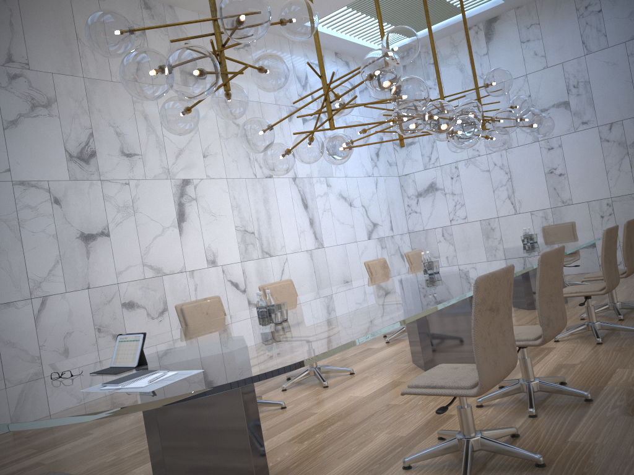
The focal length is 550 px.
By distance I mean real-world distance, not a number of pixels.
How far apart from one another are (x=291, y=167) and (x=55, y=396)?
2.80 metres

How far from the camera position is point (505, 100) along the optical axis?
10.4 meters

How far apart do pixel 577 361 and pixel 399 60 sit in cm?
277

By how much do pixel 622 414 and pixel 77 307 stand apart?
5.31m

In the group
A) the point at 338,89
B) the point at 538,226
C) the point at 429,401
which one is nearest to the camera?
the point at 429,401

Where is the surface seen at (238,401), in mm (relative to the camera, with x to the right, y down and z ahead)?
(-391, 820, 2738)

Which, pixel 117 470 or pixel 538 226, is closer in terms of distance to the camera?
pixel 117 470

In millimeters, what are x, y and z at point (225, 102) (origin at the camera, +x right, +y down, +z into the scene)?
(-661, -975, 3974)

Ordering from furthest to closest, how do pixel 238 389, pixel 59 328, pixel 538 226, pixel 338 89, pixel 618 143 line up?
pixel 538 226
pixel 618 143
pixel 59 328
pixel 338 89
pixel 238 389

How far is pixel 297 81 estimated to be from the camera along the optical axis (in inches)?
383

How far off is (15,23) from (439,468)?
6.19 m

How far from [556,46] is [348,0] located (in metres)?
3.94

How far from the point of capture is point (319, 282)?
369 inches

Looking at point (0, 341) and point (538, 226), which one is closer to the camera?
point (0, 341)

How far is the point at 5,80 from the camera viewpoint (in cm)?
586

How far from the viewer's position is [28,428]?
6.19 ft

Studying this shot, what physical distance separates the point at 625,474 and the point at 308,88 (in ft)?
27.8

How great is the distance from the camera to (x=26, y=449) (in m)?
4.65

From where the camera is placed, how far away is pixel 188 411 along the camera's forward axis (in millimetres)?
2691

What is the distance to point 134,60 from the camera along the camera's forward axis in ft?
9.42

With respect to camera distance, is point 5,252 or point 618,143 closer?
point 5,252

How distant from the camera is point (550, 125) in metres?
6.37

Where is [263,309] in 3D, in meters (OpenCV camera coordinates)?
(-0.33, 0.45, 3.39)
